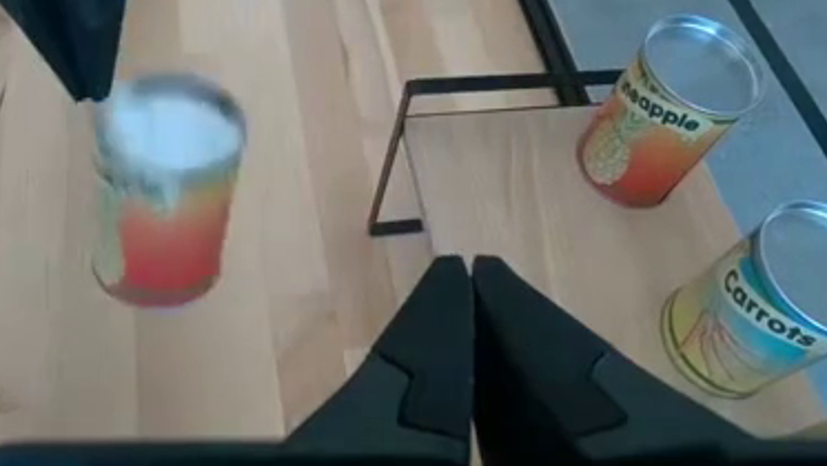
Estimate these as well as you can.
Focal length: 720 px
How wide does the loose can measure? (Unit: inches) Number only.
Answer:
2.2
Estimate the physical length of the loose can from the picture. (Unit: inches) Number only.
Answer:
4.4
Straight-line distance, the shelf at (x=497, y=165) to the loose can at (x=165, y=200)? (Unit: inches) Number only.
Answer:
8.4
